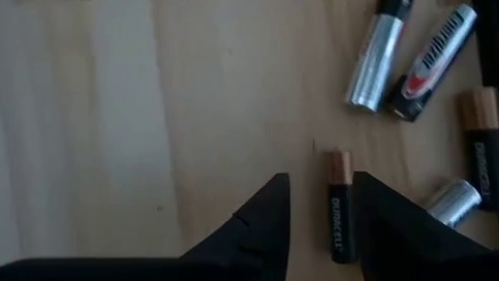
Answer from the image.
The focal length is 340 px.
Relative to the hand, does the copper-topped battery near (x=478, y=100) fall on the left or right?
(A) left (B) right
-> B
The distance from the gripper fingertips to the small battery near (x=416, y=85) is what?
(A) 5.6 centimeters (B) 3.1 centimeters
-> A
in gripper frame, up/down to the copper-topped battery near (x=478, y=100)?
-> up by 1.9 centimeters
